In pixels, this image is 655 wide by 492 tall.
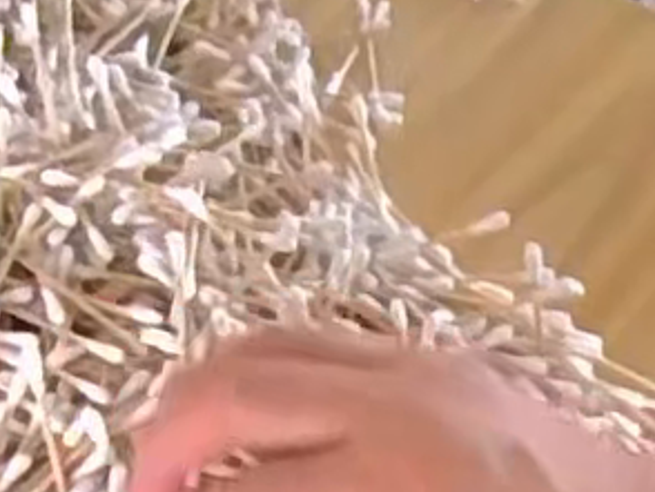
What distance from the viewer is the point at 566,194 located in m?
0.563

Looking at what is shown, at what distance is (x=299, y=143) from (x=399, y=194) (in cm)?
5.6

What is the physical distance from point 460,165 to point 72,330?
0.192m

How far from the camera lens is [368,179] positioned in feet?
1.753

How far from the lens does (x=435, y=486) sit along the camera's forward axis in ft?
1.053

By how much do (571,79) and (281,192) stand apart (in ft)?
0.498

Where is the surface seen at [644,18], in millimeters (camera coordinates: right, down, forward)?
(131, -94, 607)

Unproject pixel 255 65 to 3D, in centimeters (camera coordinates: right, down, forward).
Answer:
(-2.7, -6.8, 54.7)

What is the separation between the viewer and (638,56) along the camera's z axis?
0.599 meters

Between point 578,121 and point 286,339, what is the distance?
26.3cm

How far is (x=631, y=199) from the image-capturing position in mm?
560

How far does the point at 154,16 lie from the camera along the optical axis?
0.566 metres

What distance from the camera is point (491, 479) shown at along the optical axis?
1.066 feet

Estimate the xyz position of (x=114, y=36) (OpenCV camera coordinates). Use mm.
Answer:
(-82, -81, 555)

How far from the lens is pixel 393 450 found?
12.76 inches

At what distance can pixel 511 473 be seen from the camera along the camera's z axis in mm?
328
